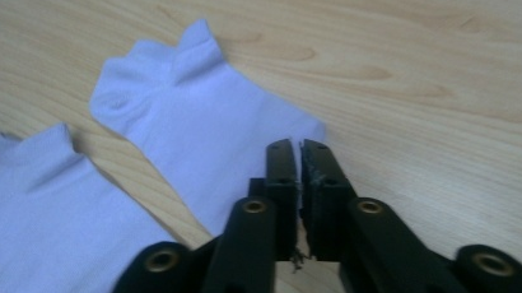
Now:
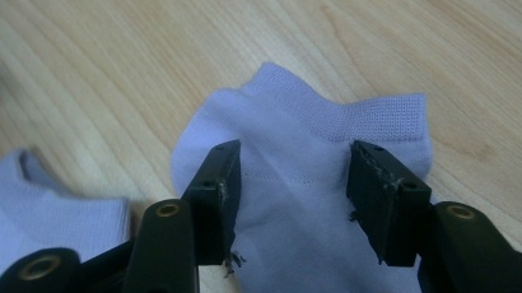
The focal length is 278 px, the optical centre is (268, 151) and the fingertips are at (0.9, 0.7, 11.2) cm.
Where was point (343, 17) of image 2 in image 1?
[171, 7]
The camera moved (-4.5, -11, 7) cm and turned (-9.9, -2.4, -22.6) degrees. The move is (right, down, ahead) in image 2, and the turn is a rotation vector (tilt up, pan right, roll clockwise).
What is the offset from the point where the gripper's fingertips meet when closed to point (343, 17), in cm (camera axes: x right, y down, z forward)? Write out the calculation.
Match in image 1: (171, 7)
Lens distortion: small
With the camera's turn undone = (171, 7) rotated by (9.9, 2.4, 22.6) degrees = (252, -86)
Shift in y = -86 - 17 = -103 px
Pixels from centre = -86 - 151 = -237 px
Depth = (focal length * move down - pixels from centre * move ahead) / shift = (278 * (-11) - (-237) * 7) / (-103) = (-3058 - (-1659)) / (-103) = -1399 / (-103) = 13.6 cm
Right of the camera = (x - centre x) * depth / focal length = (343 - 268) * 13.6 / 278 = 3.7 cm
Down from the camera = (y - centre y) * depth / focal length = (17 - 151) * 13.6 / 278 = -6.6 cm
From the fingertips = (right, down, depth) - fingertips = (3.7, -6.6, 13.6) - (0.9, 0.7, 11.2) = (2.8, -7.3, 2.4) cm
If I closed now, would that point be between the fingertips? no
